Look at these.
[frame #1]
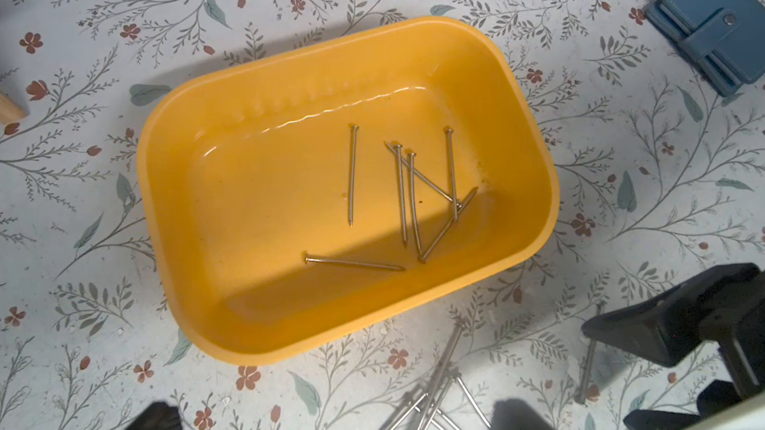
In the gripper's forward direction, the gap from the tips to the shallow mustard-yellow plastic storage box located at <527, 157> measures 174 mm.
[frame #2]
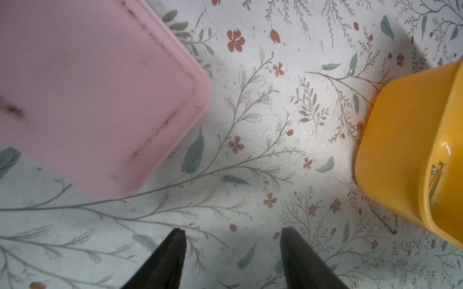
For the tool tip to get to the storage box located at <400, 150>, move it 157 mm right, 16 mm up and 68 mm forward.
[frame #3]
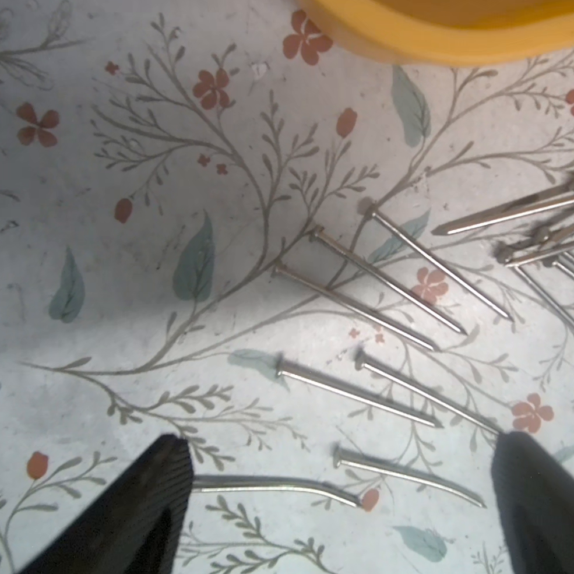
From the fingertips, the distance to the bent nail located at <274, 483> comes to 85 mm.
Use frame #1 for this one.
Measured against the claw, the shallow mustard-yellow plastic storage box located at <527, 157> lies right.
